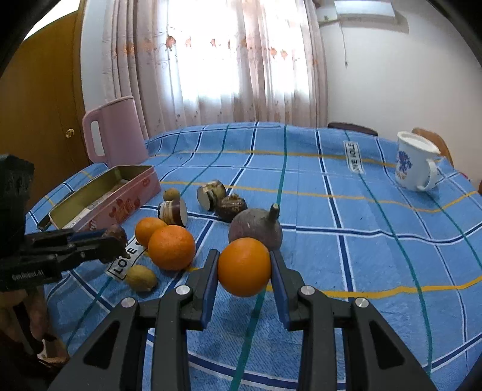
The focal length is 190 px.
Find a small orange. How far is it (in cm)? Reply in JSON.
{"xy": [245, 262], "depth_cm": 10.2}
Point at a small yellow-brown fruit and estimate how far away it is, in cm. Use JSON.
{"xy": [141, 278], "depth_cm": 13.3}
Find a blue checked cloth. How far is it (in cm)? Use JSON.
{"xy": [377, 239], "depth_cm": 16.5}
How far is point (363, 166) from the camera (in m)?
0.33
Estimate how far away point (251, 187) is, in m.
0.29
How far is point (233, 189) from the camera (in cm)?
28.9
